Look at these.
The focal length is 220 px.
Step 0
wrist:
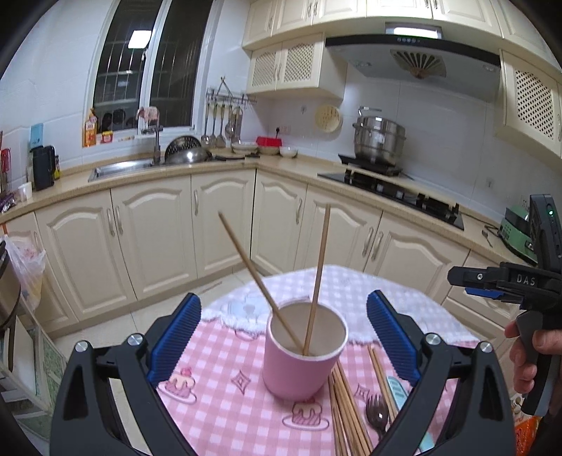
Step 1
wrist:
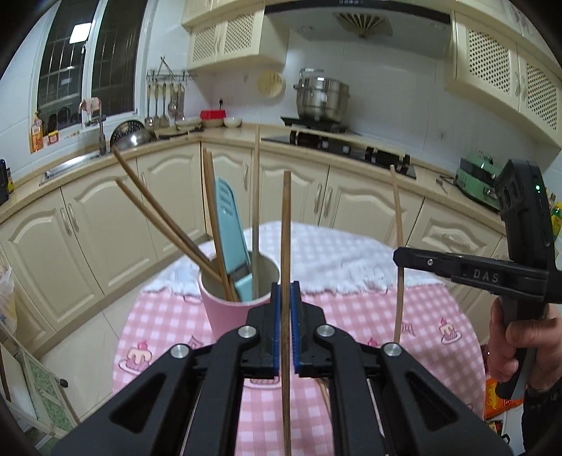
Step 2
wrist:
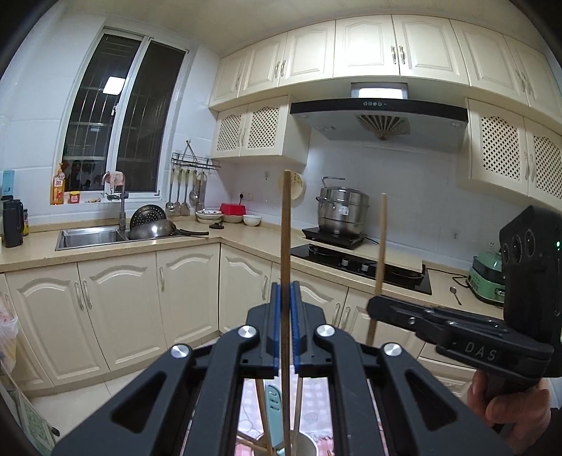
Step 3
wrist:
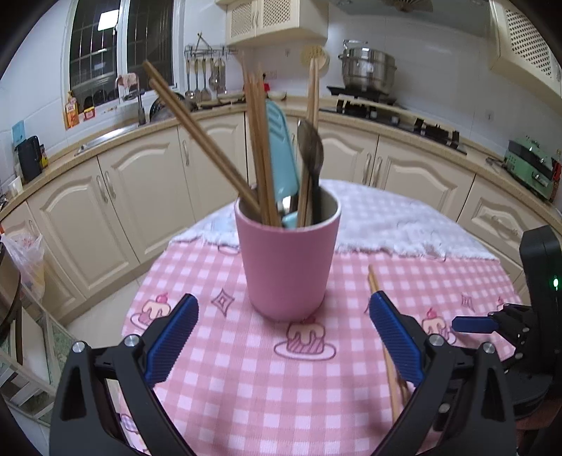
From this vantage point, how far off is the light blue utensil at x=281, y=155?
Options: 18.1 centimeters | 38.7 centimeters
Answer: 18.1 centimeters
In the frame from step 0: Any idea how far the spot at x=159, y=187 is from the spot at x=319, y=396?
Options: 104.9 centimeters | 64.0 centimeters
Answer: 104.9 centimeters
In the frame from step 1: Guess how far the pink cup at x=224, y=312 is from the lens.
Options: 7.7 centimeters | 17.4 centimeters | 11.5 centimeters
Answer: 17.4 centimeters
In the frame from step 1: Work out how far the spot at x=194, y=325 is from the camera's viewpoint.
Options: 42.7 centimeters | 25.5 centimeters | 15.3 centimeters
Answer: 25.5 centimeters
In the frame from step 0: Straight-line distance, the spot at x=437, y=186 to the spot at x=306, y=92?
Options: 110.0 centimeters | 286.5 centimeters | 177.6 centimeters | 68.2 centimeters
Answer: 110.0 centimeters
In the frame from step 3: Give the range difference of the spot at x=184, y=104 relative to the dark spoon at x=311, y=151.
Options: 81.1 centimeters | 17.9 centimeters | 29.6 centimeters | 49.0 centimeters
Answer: 81.1 centimeters
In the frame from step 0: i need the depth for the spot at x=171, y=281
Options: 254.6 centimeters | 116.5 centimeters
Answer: 116.5 centimeters
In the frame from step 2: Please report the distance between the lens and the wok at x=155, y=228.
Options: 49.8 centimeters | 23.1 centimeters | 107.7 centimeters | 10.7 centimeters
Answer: 107.7 centimeters
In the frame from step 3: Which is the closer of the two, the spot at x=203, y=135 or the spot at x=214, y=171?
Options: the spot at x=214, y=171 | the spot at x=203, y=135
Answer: the spot at x=203, y=135
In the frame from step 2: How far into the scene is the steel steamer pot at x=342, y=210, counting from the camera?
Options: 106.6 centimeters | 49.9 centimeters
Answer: 106.6 centimeters
